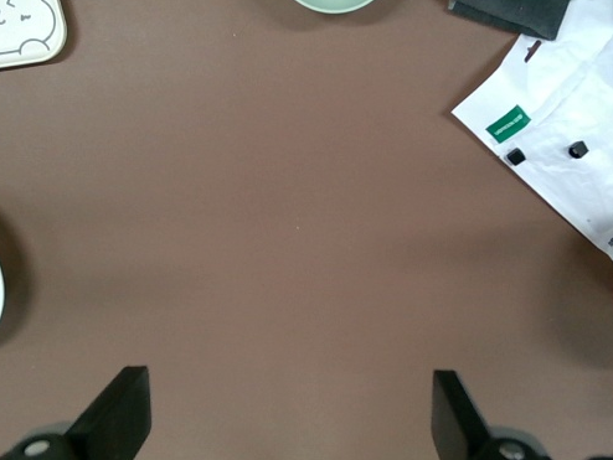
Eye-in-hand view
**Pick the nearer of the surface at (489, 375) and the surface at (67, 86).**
surface at (67, 86)

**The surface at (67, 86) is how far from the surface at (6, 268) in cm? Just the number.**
22.9

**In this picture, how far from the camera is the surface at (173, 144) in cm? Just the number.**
51.8

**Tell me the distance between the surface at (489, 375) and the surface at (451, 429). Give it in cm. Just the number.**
52.2

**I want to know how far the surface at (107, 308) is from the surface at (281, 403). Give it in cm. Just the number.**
24.2

